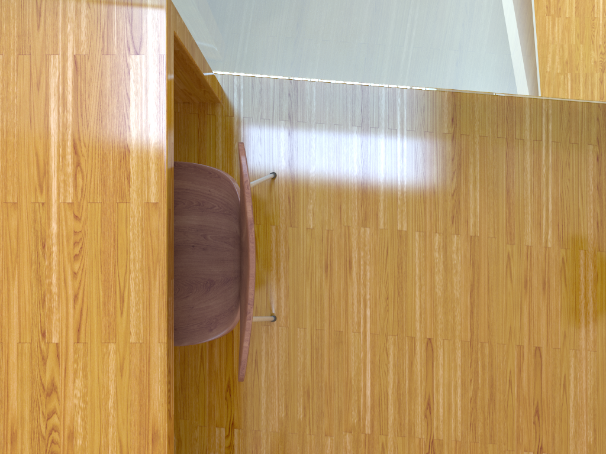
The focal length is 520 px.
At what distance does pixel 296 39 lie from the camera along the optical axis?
3.87 feet

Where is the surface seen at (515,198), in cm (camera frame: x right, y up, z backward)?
(61, 8, -150)

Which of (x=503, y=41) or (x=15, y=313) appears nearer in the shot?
(x=15, y=313)

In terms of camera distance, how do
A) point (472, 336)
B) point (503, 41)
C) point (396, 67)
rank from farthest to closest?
point (472, 336), point (396, 67), point (503, 41)

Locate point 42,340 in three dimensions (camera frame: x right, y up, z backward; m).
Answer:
(-0.45, -0.19, -0.90)

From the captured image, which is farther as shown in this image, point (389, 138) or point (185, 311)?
point (389, 138)

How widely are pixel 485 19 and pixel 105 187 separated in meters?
0.76

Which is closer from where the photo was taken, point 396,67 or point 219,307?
point 219,307

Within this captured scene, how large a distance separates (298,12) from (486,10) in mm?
350

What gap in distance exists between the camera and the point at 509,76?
1325 millimetres

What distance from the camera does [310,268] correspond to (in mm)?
1504

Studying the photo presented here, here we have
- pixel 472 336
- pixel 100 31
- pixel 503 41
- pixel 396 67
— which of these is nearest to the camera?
pixel 100 31

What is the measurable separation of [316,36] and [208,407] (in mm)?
1043

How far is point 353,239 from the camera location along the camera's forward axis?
1.50m

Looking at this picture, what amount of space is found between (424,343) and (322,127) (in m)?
0.68

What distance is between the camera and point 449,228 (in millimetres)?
1504

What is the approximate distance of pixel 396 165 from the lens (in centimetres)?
150

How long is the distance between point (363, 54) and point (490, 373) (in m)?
0.95

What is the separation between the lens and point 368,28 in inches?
42.6

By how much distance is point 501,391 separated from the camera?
59.2 inches

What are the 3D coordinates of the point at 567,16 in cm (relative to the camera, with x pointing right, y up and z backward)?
(48, 38, -95)

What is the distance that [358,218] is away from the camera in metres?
1.50

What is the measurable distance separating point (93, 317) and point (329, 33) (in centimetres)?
74
